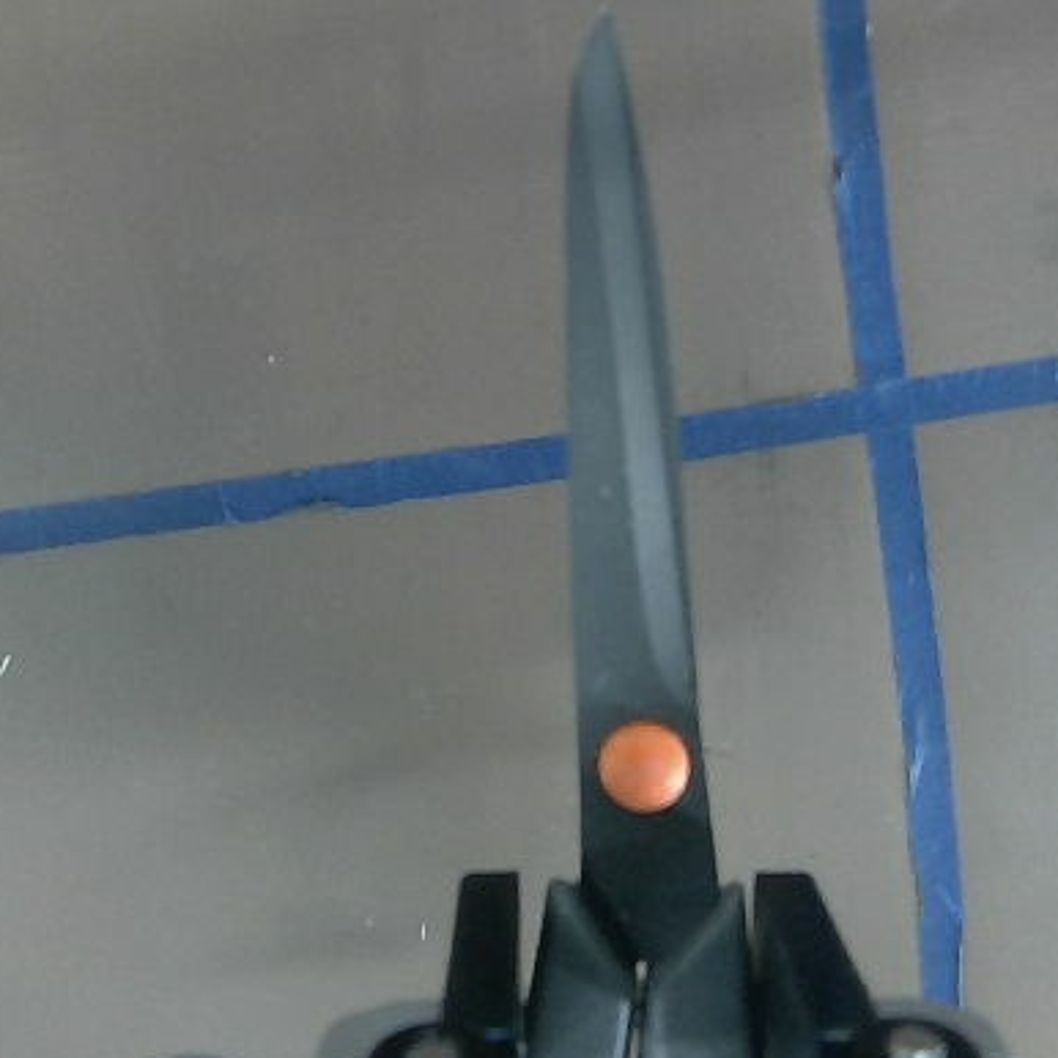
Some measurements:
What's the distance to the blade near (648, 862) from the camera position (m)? 0.149m
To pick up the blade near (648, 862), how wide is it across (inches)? 0.5in
